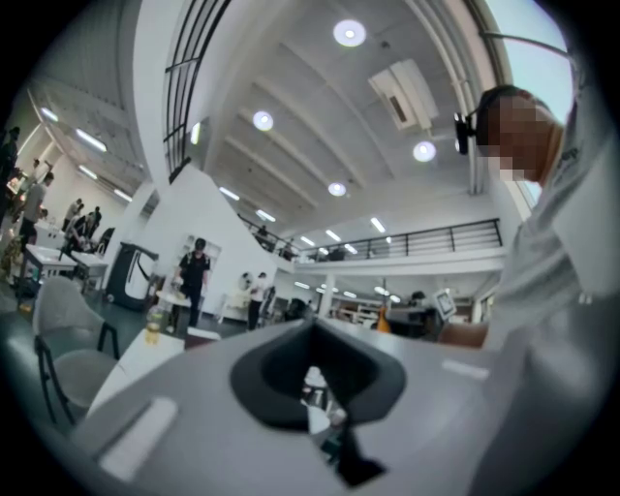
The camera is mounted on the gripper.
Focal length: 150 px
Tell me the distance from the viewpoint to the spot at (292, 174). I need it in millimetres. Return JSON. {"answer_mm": 6153}
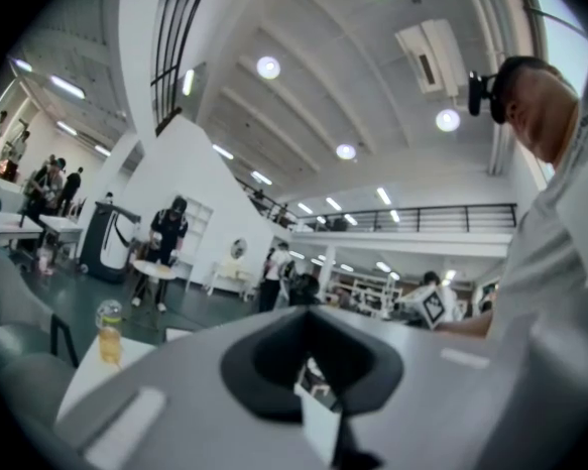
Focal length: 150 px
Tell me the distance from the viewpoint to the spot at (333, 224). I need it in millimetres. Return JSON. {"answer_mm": 5841}
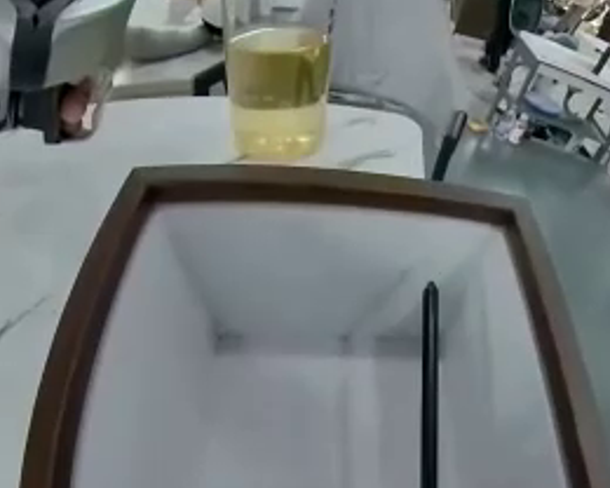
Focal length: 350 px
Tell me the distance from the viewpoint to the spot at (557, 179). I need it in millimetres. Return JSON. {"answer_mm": 1569}
